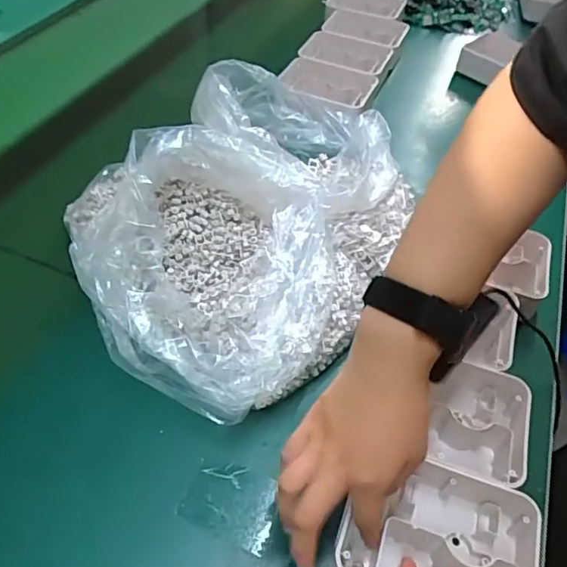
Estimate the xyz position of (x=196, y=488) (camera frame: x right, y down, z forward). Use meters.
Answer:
(-0.066, 0.155, 0.397)

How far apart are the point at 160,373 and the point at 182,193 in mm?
215

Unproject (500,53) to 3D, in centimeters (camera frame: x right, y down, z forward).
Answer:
(34.5, -36.7, 83.8)

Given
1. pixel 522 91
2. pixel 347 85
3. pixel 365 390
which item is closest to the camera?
pixel 522 91

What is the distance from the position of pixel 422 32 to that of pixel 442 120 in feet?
0.82

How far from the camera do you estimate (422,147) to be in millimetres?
764

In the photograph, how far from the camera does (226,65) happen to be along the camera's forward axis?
1.824 ft

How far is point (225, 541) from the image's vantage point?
0.37 m

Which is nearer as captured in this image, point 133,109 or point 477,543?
point 477,543

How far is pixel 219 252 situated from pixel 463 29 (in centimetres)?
71.7

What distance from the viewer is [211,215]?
0.54 m

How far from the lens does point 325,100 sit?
0.69 meters

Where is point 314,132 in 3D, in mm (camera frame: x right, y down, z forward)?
(39, -187, 651)

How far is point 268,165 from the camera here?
49.4 cm

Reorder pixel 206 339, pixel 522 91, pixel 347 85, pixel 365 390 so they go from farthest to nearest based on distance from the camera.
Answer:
pixel 347 85 > pixel 206 339 > pixel 365 390 > pixel 522 91

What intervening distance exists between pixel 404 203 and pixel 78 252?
353mm

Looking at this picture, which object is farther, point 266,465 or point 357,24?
point 357,24

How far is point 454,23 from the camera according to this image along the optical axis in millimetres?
934

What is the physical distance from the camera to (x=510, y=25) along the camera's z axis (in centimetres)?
97.1

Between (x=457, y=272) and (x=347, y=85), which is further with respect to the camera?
(x=347, y=85)

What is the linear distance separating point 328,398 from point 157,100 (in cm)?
60.7

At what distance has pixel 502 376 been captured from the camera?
436 mm

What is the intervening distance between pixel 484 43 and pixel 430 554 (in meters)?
0.77
